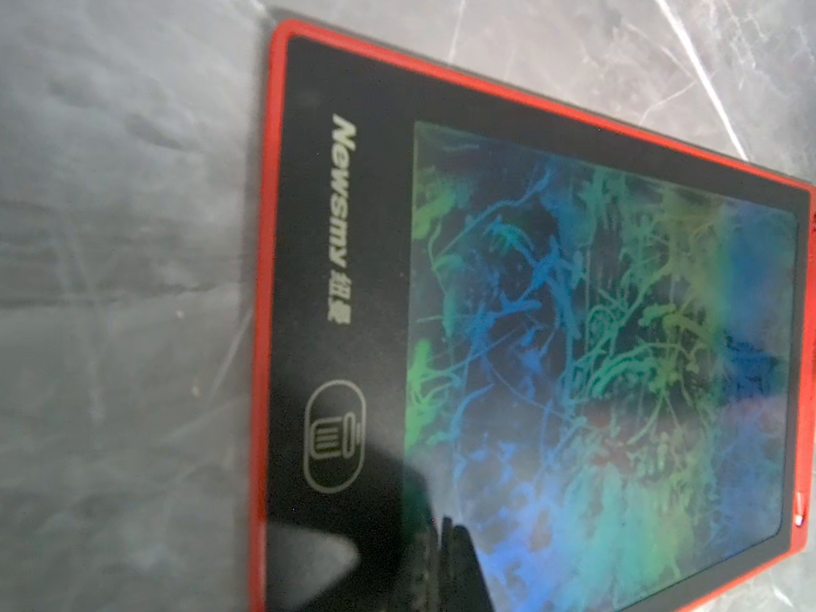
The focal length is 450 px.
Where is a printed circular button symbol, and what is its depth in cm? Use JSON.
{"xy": [338, 403], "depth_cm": 8.5}
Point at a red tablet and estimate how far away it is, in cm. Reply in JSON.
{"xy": [541, 284], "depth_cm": 10.9}
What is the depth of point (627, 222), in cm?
12.5
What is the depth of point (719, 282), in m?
0.15
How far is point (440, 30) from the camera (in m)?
0.10
